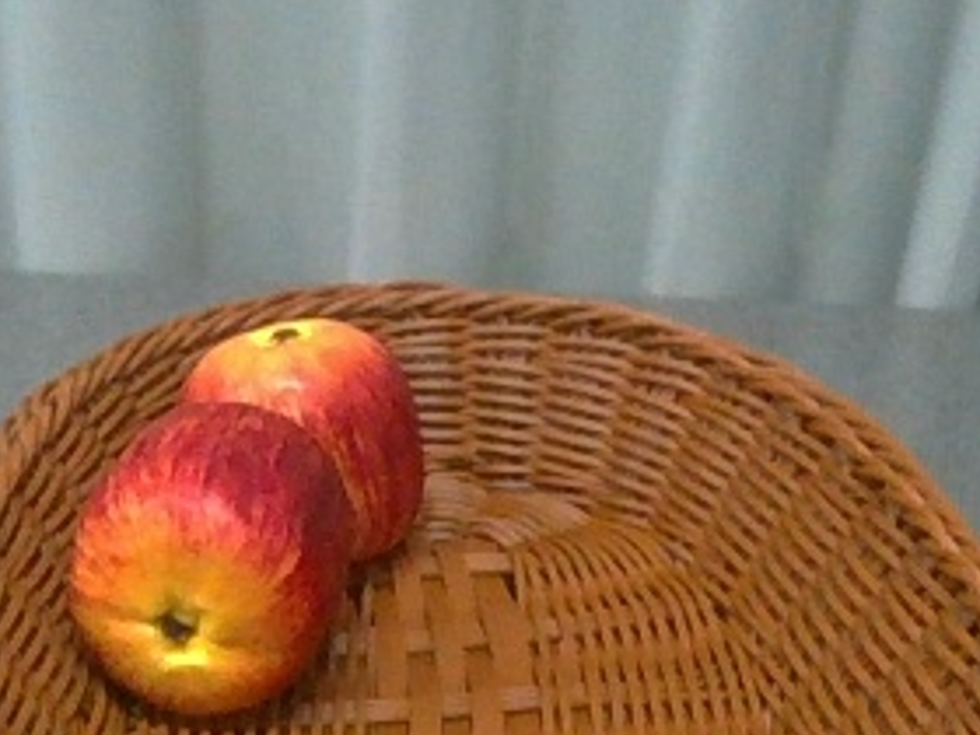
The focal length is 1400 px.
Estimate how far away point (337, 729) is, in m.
0.344
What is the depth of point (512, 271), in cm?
70.1
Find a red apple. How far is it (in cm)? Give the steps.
Position in the image: (330, 372)
Edges: (244, 332), (423, 500)
Apparent size = √((423 - 244)² + (500 - 332)²) = 245 px
Physical size ≈ 6.8 cm
Distance = focal length · physical size / apparent size = 1400 · 6.8 / 245 = 38.9 cm
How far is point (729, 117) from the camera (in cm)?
62.9
